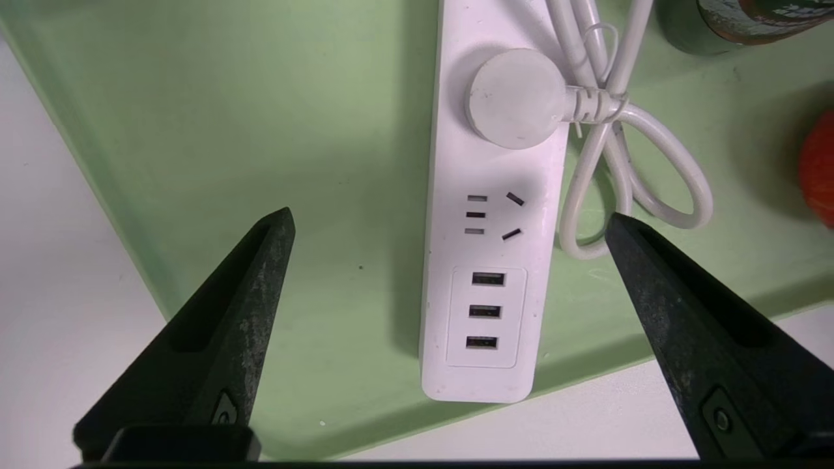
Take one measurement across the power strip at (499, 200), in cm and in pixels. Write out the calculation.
True size ≈ 4.9 cm
Edges: (429, 197), (558, 204)
Size in pixels = sqrt((558 - 429)^2 + (204 - 197)^2) = 129 px
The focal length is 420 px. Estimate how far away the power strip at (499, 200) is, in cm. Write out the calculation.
Distance from the camera = focal length * true size / size in pixels = 420 * 4.9 / 129 = 16.0 cm
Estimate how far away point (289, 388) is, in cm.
21.1
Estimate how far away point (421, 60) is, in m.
0.17
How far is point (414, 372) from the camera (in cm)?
21.1
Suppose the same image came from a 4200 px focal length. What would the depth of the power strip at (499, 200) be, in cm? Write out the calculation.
Distance from the camera = focal length * true size / size in pixels = 4200 * 4.9 / 129 = 159.5 cm
